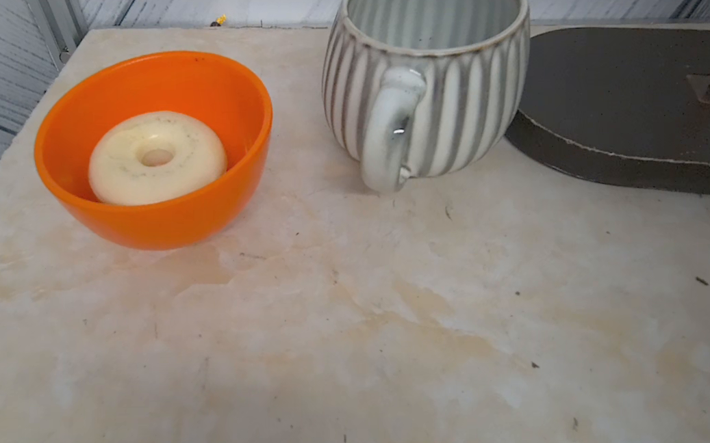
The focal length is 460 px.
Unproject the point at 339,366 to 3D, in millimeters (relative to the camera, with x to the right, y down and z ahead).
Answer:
(-8, 57, 193)

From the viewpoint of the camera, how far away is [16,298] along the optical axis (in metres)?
0.197

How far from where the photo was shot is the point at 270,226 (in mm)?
238

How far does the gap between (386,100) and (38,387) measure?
189mm

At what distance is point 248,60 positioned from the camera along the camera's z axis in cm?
34.1

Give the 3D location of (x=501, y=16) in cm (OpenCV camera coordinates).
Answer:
(6.7, -9.3, 24.9)

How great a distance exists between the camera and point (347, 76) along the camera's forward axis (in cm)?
22.6

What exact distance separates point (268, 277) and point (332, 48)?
11.3 centimetres

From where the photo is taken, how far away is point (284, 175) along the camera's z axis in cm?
26.3

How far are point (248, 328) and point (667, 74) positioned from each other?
0.906 feet

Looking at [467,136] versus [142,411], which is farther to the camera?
[467,136]

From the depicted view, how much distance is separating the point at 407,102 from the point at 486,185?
0.284 ft

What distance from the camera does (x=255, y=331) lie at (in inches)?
7.83

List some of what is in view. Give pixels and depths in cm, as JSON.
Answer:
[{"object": "orange bowl", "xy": [162, 225], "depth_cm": 18.4}, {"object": "striped mug", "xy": [426, 67], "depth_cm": 20.6}]

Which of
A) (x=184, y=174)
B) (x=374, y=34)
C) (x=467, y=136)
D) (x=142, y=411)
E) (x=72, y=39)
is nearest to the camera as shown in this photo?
(x=142, y=411)

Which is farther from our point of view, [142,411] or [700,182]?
[700,182]

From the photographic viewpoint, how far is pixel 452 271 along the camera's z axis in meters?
0.229

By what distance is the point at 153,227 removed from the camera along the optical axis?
7.24 inches
